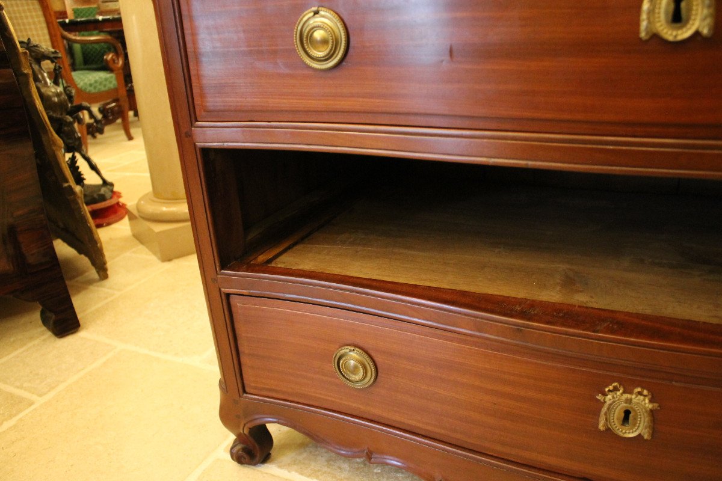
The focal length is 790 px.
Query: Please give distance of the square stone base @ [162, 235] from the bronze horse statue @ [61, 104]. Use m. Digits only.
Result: 0.54
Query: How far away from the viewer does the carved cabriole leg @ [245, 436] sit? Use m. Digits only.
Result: 1.45
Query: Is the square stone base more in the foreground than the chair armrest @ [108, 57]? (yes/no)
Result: yes
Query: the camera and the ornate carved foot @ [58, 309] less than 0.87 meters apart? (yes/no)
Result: no
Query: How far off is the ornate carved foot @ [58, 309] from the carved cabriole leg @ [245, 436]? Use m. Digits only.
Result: 0.66
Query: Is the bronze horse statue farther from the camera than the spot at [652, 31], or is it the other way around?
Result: bronze horse statue
